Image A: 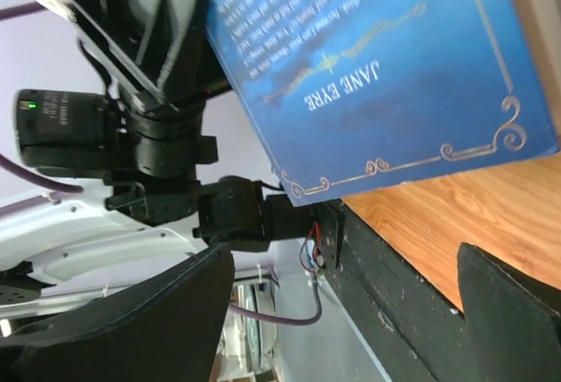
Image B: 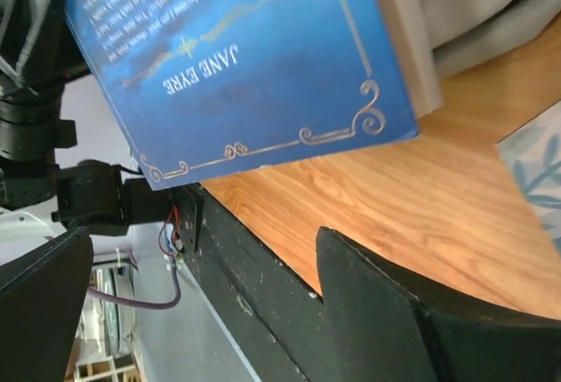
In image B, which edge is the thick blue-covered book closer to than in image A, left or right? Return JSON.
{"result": "left"}
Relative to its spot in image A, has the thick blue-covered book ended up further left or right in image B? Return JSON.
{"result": "left"}
